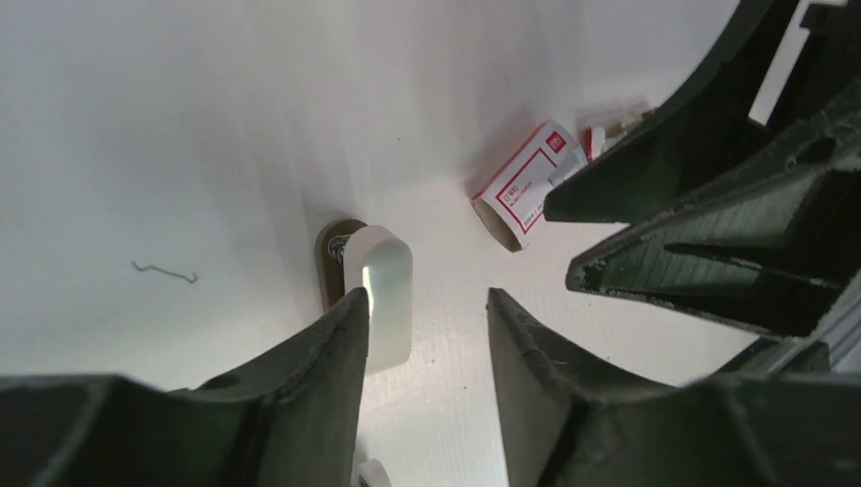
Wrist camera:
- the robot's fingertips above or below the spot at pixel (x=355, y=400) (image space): above
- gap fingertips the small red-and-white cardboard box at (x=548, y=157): 13 centimeters
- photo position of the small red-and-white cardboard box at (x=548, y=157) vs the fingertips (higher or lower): higher
